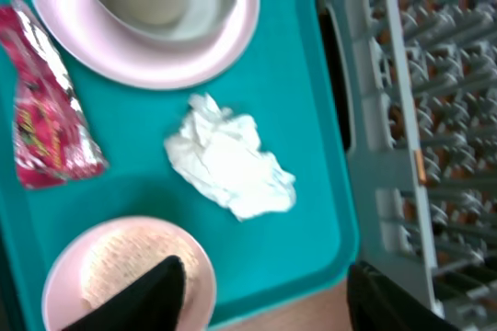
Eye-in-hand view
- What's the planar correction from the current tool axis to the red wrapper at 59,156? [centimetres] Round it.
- left 17 centimetres and down 3 centimetres
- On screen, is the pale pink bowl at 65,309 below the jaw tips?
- yes
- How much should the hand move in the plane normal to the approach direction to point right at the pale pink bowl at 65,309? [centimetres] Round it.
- left 15 centimetres and down 12 centimetres
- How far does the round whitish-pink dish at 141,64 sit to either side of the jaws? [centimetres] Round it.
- left 11 centimetres
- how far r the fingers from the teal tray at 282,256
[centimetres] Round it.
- about 22 centimetres
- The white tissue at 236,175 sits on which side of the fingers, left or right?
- left
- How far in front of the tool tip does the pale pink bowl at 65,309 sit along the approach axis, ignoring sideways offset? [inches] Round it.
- about 3 inches
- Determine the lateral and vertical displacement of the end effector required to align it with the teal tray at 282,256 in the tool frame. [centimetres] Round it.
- right 2 centimetres and down 15 centimetres
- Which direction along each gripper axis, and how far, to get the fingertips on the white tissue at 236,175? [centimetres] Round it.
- left 3 centimetres, down 5 centimetres and forward 16 centimetres
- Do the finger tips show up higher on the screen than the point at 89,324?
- yes
